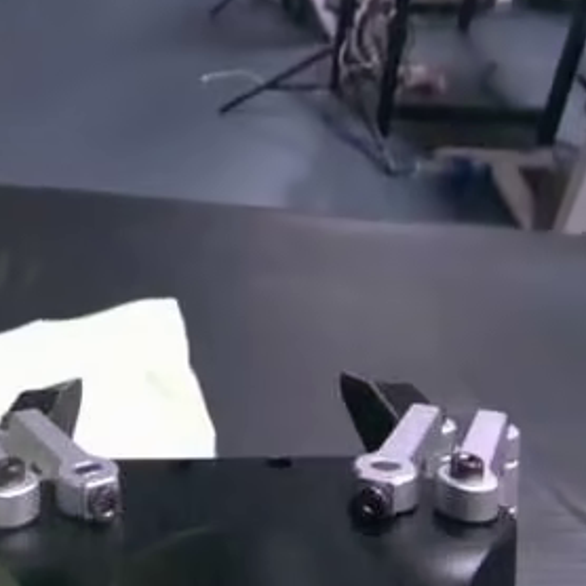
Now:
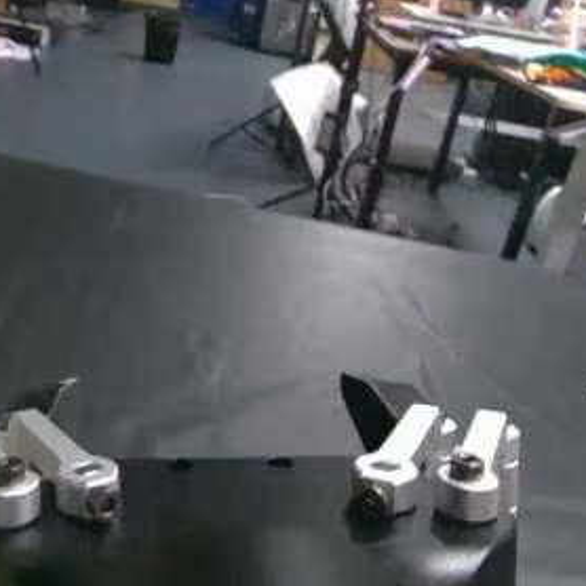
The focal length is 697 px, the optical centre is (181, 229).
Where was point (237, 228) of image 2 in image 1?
[182, 261]
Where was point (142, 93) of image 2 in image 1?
out of view
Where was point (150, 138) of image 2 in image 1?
[145, 16]
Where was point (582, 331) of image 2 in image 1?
out of view
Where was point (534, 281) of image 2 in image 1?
out of view
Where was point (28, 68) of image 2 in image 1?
out of view
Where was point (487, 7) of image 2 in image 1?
out of view
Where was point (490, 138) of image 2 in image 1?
out of view
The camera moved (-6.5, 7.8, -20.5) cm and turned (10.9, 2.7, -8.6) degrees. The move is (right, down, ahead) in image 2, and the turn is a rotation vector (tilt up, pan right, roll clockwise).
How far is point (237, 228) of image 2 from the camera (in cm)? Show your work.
In image 1: (182, 261)
Lens distortion: small
Corrected for the turn = (182, 261) rotated by (-10.9, -2.7, 8.6) degrees = (134, 394)
Disparity in y = 394 - 228 = 166 px
Pixels from centre = 394 - 229 = 165 px
Depth = (focal length × move down - pixels from centre × move ahead) / disparity = (697 × 7.8 - 165 × (-20.5)) / 166 = (5436.6 - (-3382.5)) / 166 = 8819.1 / 166 = 53.1 cm
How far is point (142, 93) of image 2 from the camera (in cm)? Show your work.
In image 1: out of view, so can't triangulate
Depth ≈ 426.0 cm
